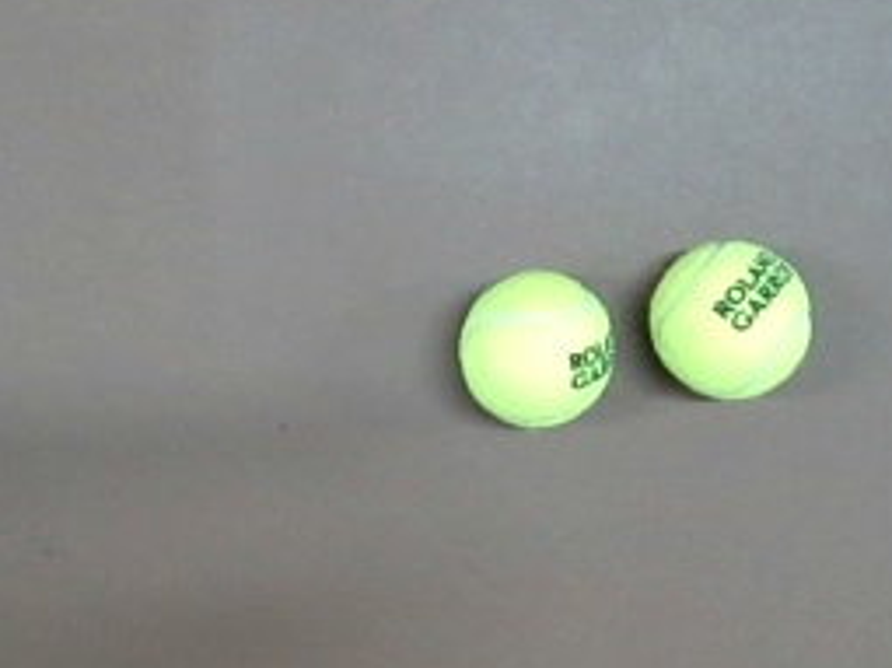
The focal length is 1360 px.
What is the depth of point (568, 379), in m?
0.574
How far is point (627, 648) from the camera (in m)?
0.655
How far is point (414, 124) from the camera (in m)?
0.615
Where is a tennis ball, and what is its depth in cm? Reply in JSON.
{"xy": [536, 347], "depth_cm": 57.1}
